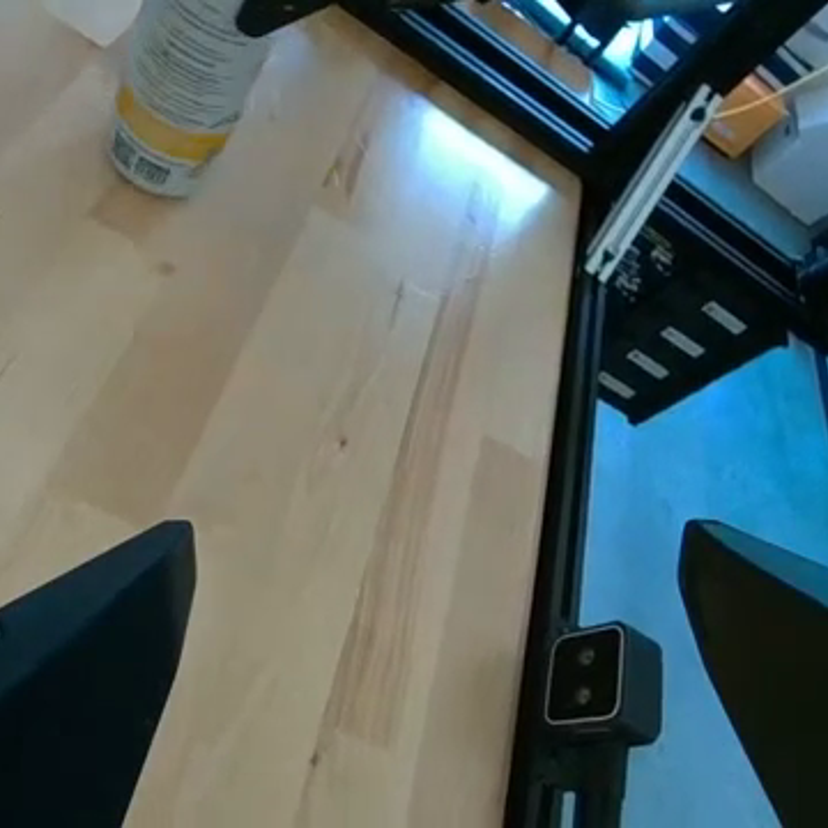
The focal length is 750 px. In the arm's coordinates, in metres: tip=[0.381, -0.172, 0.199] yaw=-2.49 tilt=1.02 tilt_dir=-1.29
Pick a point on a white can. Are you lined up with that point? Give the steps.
White can: pixel (194, 67)
Where the gripper would land if it went straight down: (93, 746)
Offset right in the picture ≈ -0.028 m (as if seen from straight overhead; perspective puts the point's pixel right of the landing spot)
Offset up in the picture ≈ 0.260 m
Picture right, in the arm's axes = (cos(yaw), sin(yaw)) = (cos(-2.49), sin(-2.49)) = (-0.795, -0.606)
Picture up, in the arm's axes = (-sin(yaw), cos(yaw)) = (0.606, -0.795)
Move = offset right * picture right + offset up * picture up = -0.028 * (-0.795, -0.606) + 0.260 * (0.606, -0.795) = (0.180, -0.190) m
New position = tip + move = (0.381, -0.172) + (0.180, -0.190) = (0.561, -0.362) m
Length of the move = sqrt(0.180^2 + (-0.190)^2) = 0.262 m
Lined up (within 0.02 m)? 0.262 >= 0.02, so no
